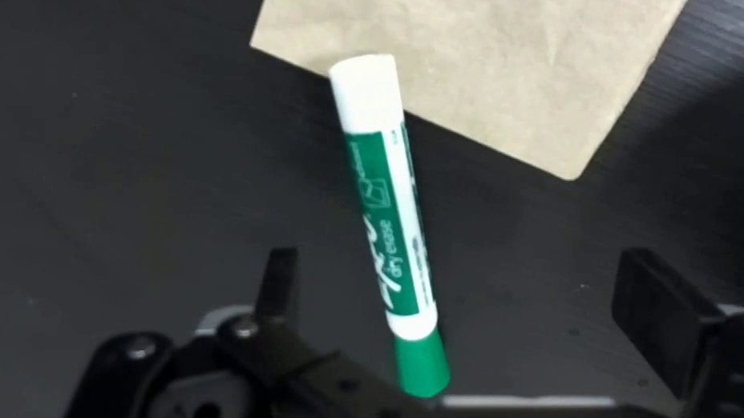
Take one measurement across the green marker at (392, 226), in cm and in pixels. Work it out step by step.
True size ≈ 1.6 cm
Edges: (367, 232), (420, 220)
Size in pixels = √((420 - 367)² + (232 - 220)²) = 54 px
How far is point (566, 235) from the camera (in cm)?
19.7
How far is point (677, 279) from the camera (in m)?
0.14
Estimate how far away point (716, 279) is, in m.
0.20
